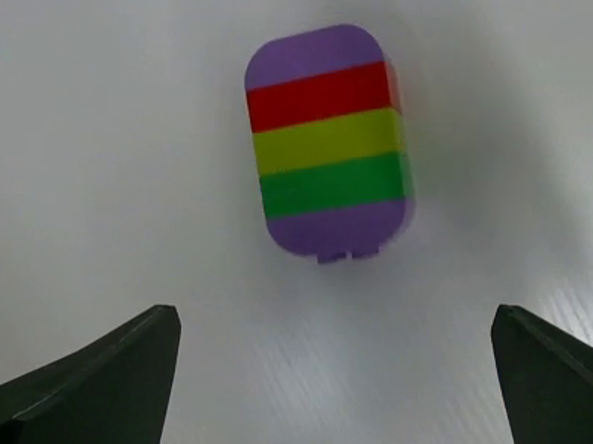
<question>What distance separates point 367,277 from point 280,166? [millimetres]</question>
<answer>69 millimetres</answer>
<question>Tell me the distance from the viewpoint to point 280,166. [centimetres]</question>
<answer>25.8 centimetres</answer>
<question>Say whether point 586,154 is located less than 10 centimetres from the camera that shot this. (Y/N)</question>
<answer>N</answer>
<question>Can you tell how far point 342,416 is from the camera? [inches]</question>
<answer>11.3 inches</answer>
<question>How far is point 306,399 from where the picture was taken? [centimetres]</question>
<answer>29.4 centimetres</answer>
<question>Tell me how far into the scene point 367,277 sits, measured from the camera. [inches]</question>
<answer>11.1 inches</answer>
